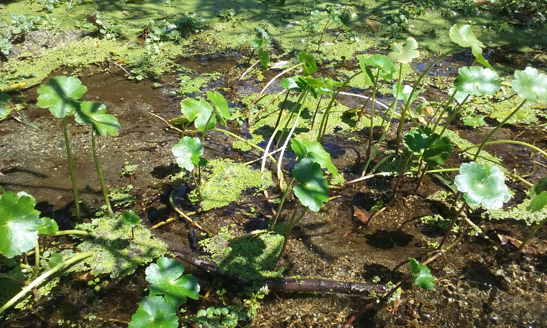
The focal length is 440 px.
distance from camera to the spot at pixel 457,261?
Its depth is about 52.9 centimeters.
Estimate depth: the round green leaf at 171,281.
Depth: 43.9 centimeters.
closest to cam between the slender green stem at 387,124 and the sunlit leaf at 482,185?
Should be the sunlit leaf.
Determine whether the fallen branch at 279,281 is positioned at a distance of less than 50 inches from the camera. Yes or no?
Yes.
